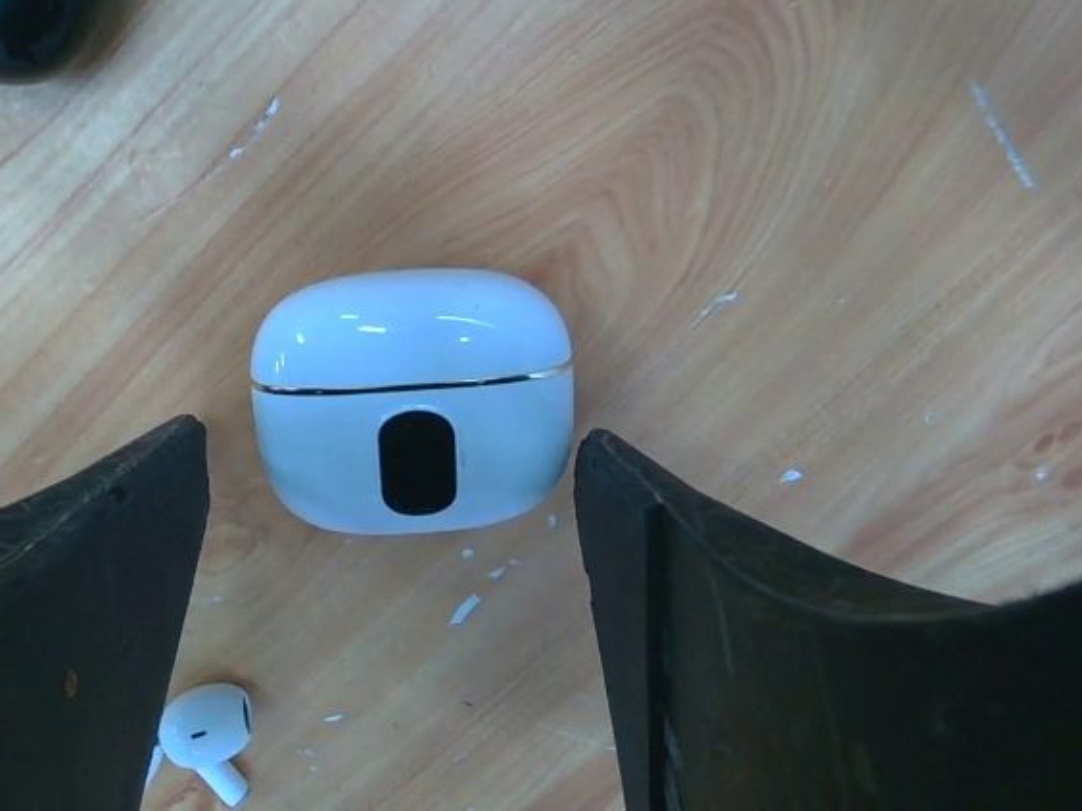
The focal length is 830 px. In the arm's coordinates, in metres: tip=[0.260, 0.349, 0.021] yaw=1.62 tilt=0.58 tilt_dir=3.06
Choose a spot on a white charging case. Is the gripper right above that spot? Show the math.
White charging case: pixel (409, 365)
Going straight down, the gripper lands at: (388, 445)
Gap right in the image ≈ 0.003 m
Gap up in the image ≈ 0.020 m
Image right, in the arm's axes = (cos(yaw), sin(yaw)) = (cos(1.62), sin(1.62)) = (-0.049, 0.999)
Image up, in the arm's axes = (-sin(yaw), cos(yaw)) = (-0.999, -0.049)
Move = gap right × image right + gap up × image up = 0.003 × (-0.049, 0.999) + 0.020 × (-0.999, -0.049) = (-0.020, 0.002) m
New position = tip + move = (0.260, 0.349) + (-0.020, 0.002) = (0.240, 0.351) m
Distance to move = √((-0.020)² + 0.002²) = 0.02010 m
Lined up (within 0.02 m)? 0.02010 ≥ 0.02, so no
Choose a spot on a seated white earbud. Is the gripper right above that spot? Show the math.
Seated white earbud: pixel (206, 723)
Going straight down, the gripper lands at: (388, 445)
Gap right in the image ≈ -0.038 m
Gap up in the image ≈ -0.059 m
Image right, in the arm's axes = (cos(yaw), sin(yaw)) = (cos(1.62), sin(1.62)) = (-0.049, 0.999)
Image up, in the arm's axes = (-sin(yaw), cos(yaw)) = (-0.999, -0.049)
Move = gap right × image right + gap up × image up = -0.038 × (-0.049, 0.999) + (-0.059) × (-0.999, -0.049) = (0.061, -0.035) m
New position = tip + move = (0.260, 0.349) + (0.061, -0.035) = (0.321, 0.314) m
Distance to move = √(0.061² + (-0.035)²) = 0.070 m
Lined up (within 0.02 m)? 0.070 ≥ 0.02, so no
